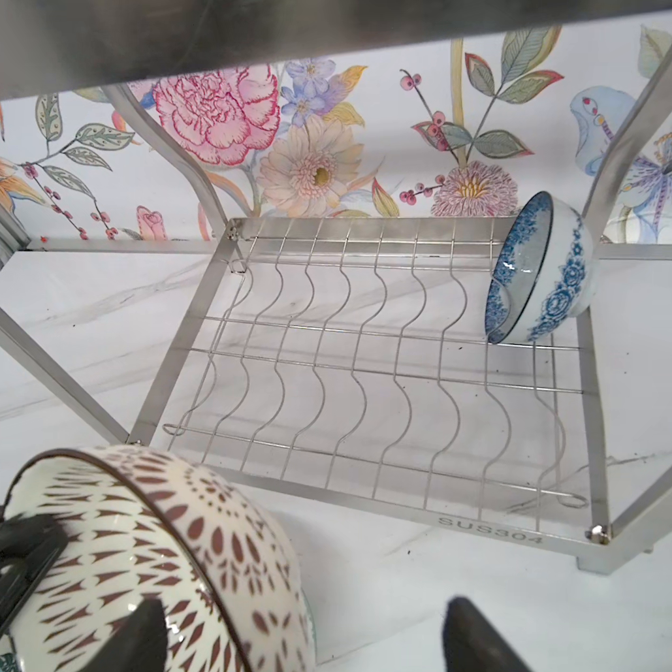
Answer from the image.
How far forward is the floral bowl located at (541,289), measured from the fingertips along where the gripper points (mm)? ~241 millimetres
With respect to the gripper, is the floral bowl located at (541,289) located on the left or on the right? Right
